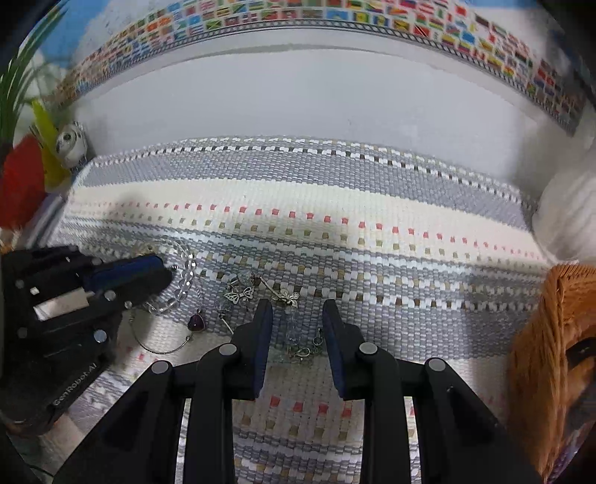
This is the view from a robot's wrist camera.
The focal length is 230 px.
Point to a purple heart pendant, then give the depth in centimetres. 197,322, 12.4 centimeters
